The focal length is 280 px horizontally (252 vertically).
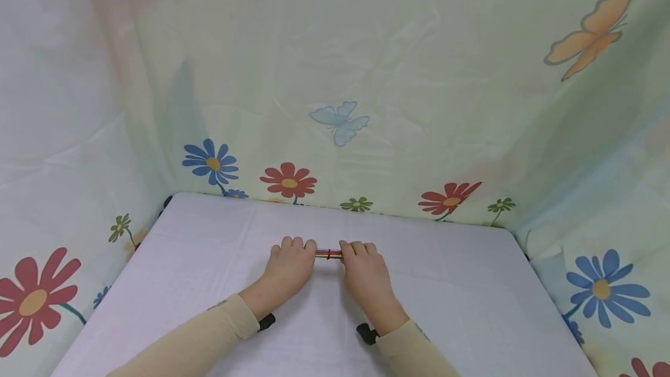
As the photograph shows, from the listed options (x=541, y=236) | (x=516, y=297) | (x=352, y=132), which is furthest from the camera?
(x=541, y=236)

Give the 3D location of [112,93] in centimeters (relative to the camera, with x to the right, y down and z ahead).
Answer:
(-41.3, -19.6, 48.7)

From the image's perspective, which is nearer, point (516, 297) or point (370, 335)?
point (370, 335)

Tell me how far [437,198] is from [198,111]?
0.619 meters

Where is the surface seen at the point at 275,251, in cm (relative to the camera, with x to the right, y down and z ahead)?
(-12.2, 14.4, 57.1)

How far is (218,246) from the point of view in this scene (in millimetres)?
690

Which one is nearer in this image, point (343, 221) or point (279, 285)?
point (279, 285)

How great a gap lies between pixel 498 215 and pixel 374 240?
0.387 meters

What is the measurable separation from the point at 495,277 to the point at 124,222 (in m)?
0.904

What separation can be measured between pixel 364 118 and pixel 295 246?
0.326m

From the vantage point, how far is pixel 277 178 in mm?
739

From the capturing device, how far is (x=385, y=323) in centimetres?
49.3

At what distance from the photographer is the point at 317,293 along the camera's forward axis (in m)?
0.643

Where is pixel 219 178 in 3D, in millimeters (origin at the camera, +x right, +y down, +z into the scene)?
(-319, -32, 753)

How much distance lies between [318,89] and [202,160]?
39.0 centimetres

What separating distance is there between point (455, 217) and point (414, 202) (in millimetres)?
182

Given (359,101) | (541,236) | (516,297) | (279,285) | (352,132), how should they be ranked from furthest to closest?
(541,236), (516,297), (352,132), (359,101), (279,285)

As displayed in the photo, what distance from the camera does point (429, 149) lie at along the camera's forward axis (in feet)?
2.069

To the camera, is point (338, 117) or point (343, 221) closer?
point (338, 117)

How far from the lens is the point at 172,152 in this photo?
0.680 m

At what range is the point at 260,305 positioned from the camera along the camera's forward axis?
463 millimetres

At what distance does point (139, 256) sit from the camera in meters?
0.637

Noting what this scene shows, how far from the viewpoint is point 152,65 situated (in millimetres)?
495
